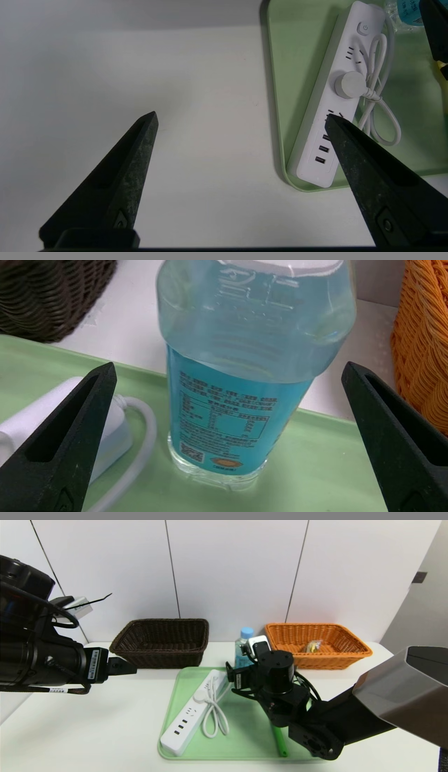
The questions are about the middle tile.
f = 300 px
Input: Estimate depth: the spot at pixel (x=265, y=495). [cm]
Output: Around 17.9 cm.
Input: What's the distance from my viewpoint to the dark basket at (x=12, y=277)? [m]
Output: Around 0.152 m.
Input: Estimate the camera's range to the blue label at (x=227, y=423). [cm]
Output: Around 11.3 cm.
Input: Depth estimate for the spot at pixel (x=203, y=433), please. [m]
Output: Around 0.127 m.
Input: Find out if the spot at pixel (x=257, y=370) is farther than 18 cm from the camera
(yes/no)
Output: No.
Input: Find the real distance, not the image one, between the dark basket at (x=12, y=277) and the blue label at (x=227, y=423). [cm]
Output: Around 14.3 cm.
